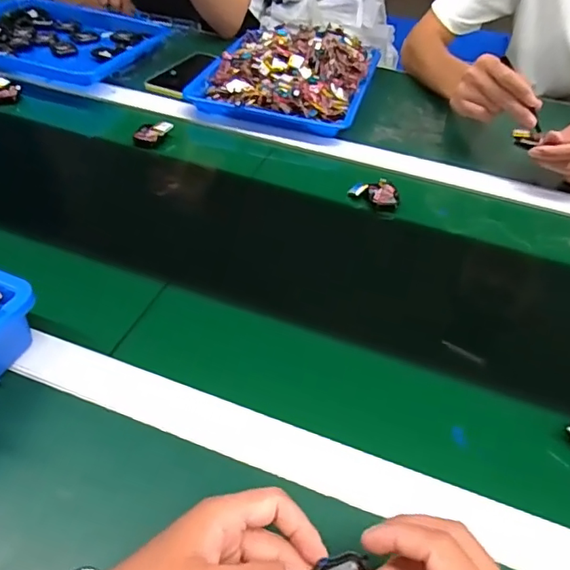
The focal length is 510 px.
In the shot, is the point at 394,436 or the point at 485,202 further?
the point at 485,202

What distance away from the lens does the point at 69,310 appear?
1.153m

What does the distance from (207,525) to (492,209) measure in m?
0.601

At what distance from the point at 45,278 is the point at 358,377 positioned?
0.849 meters

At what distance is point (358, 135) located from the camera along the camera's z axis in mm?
705

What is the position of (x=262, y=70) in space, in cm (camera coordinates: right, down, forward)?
(-3.4, -32.3, 76.7)

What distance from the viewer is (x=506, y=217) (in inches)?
27.68

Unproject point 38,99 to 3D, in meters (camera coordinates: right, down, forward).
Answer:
(-0.357, -0.269, 0.740)

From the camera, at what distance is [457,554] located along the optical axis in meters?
0.247

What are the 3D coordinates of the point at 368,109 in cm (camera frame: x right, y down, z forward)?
(12.9, -27.1, 78.4)

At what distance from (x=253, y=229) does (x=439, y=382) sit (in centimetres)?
89.8

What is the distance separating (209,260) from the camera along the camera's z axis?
4.466 feet

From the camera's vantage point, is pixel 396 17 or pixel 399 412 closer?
pixel 399 412

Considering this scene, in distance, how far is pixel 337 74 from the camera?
749 millimetres

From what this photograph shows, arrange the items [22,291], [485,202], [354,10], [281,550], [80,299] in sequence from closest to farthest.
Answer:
[281,550]
[22,291]
[485,202]
[80,299]
[354,10]

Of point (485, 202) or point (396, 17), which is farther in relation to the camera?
point (396, 17)

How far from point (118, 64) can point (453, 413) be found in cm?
67.9

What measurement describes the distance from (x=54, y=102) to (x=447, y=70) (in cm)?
60.6

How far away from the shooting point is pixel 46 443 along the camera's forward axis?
37.4cm

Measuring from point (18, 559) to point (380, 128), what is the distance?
64.9 centimetres

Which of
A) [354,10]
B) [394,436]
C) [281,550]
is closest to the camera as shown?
[281,550]

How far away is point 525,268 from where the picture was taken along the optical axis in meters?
1.004

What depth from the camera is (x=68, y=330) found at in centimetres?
115.9
